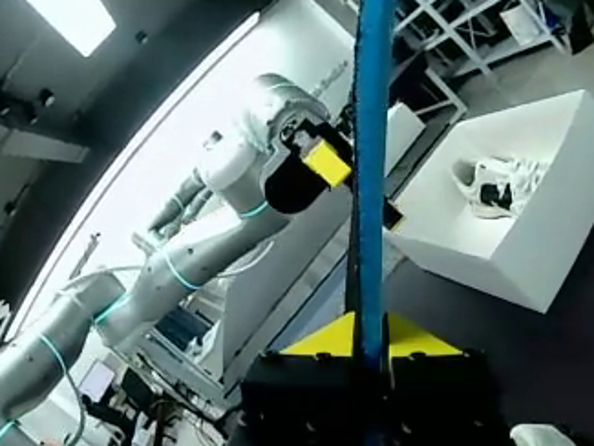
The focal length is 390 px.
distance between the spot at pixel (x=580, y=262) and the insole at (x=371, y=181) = 49.8 cm
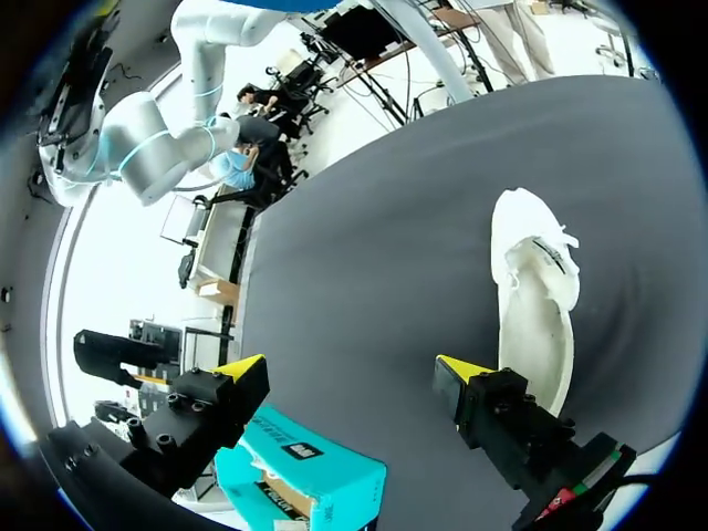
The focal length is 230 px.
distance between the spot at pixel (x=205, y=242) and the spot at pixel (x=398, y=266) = 241.4 cm
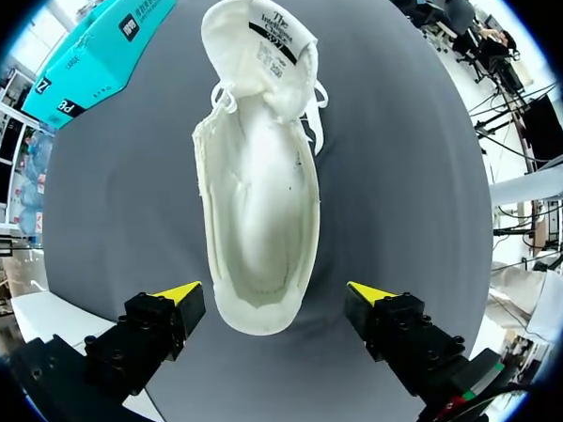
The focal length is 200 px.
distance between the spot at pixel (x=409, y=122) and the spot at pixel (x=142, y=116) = 39.3 cm
